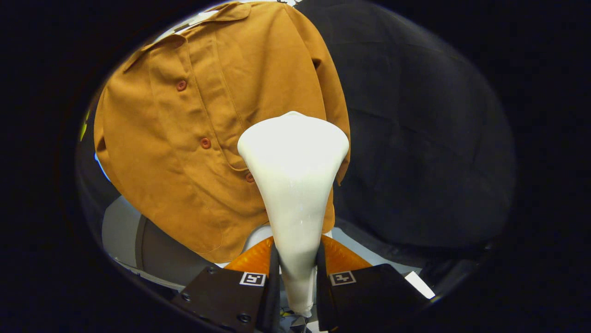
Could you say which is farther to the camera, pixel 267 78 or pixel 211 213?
pixel 211 213

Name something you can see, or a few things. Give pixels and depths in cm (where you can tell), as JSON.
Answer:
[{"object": "smooth white plastic garment steamer", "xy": [293, 185]}, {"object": "hanging mustard-brown buttoned cloth shirt", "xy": [194, 138], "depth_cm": 15.4}]

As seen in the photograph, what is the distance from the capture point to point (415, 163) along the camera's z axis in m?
0.46

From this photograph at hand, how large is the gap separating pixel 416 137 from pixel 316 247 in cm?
54.4

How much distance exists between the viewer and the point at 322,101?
19.1 centimetres

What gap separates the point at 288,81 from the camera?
164mm

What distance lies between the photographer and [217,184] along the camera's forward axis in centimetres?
19.0

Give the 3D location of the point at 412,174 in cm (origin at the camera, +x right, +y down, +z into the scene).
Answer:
(46.6, 0.7, 48.9)

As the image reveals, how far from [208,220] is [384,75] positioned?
69.8 cm

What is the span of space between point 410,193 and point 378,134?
1.108 feet

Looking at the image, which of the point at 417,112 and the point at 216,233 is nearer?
the point at 216,233

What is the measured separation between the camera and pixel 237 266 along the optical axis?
0.08 m

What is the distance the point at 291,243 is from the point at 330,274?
47 mm

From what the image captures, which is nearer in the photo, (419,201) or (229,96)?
(229,96)

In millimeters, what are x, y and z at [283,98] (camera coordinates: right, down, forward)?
(-19, -111, 175)

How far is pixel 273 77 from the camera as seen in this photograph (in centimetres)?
15.5

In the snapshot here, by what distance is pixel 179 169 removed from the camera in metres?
0.16

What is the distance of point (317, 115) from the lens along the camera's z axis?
0.656 ft
